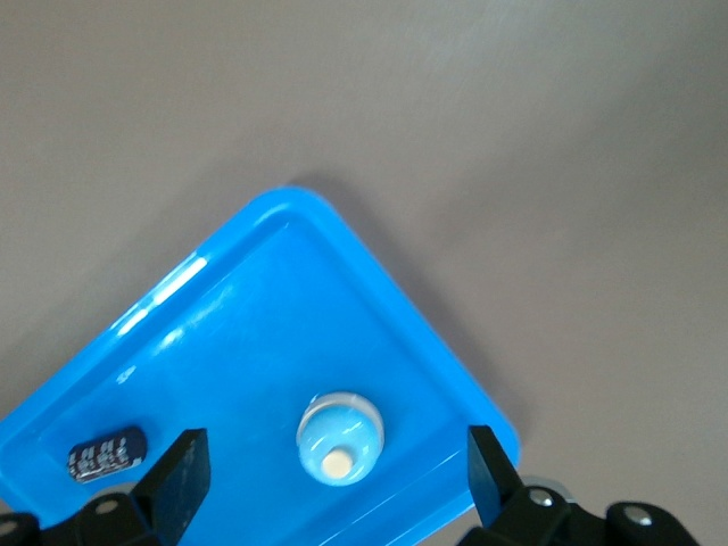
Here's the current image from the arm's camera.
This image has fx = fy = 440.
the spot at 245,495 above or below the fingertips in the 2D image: below
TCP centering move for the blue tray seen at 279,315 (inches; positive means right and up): [-2, +0]
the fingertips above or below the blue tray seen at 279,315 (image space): below
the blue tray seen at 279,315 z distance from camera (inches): 13
